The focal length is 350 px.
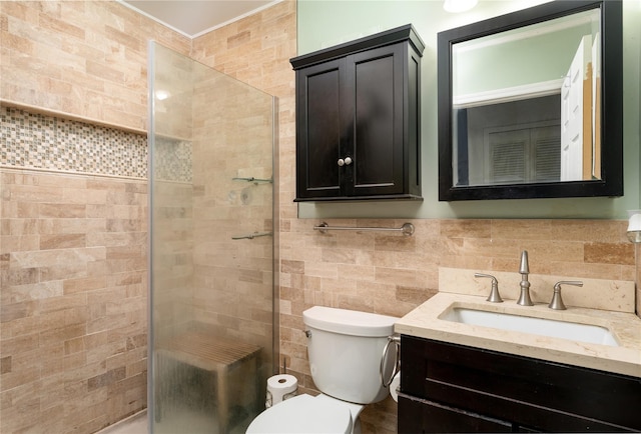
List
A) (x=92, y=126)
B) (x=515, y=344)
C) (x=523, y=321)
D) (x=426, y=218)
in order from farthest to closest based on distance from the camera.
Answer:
(x=92, y=126) > (x=426, y=218) > (x=523, y=321) > (x=515, y=344)

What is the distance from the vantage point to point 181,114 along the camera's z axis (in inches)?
59.2

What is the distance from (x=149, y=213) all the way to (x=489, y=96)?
1493mm

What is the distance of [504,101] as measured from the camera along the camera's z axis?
1447mm

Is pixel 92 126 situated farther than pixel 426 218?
Yes

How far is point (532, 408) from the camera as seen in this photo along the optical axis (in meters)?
0.98

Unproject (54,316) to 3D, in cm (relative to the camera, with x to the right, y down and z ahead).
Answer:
(-140, 53, 184)

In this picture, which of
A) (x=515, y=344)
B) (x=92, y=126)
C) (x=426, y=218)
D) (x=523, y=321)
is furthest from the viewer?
(x=92, y=126)

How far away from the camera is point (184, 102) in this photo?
151 centimetres

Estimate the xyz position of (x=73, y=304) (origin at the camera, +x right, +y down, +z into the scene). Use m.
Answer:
(-1.36, 0.48, 1.91)

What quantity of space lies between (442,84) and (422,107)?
0.50 feet

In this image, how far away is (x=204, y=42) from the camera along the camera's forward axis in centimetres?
248

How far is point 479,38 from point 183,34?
79.8 inches

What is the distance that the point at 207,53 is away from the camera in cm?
246

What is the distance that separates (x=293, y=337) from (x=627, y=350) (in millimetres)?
1534

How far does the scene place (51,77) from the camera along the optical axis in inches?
71.7

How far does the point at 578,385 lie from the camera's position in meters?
0.93

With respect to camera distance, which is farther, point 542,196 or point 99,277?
point 99,277

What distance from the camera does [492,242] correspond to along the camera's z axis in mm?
1503

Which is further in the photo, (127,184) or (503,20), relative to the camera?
(127,184)

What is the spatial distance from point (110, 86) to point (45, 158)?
57 cm

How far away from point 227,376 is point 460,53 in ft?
6.16

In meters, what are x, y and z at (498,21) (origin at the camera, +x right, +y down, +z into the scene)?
(0.73, -0.80, 1.42)
